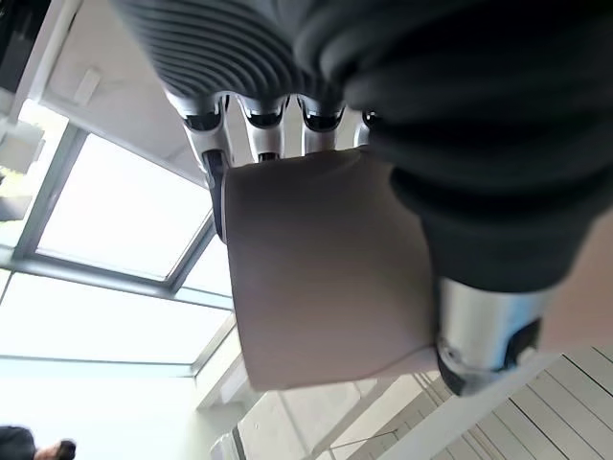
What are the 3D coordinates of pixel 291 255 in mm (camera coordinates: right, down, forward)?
(-6, 2, 86)

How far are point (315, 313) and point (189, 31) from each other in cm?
7.7

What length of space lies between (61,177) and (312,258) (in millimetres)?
2338

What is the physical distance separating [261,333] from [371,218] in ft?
0.145

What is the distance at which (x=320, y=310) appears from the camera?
0.289 ft

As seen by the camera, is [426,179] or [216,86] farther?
[216,86]

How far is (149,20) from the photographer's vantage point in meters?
0.068

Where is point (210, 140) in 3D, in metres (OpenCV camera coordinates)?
(-0.043, -0.045, 0.126)

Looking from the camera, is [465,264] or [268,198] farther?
[268,198]

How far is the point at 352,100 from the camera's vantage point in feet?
0.198

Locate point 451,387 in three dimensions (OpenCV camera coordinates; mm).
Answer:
(40, 41, 87)

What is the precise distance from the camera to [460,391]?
0.283 ft

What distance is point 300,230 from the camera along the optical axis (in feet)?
0.287

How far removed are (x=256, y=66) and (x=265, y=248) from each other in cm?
4.8

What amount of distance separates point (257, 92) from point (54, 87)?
6.407 ft

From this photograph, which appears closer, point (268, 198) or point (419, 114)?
point (419, 114)

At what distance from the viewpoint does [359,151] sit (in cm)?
9.6

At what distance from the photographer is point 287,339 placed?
0.085 meters

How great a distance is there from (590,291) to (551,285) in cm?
3.7

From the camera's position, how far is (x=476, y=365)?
7.3cm

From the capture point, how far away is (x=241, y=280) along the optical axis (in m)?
0.083
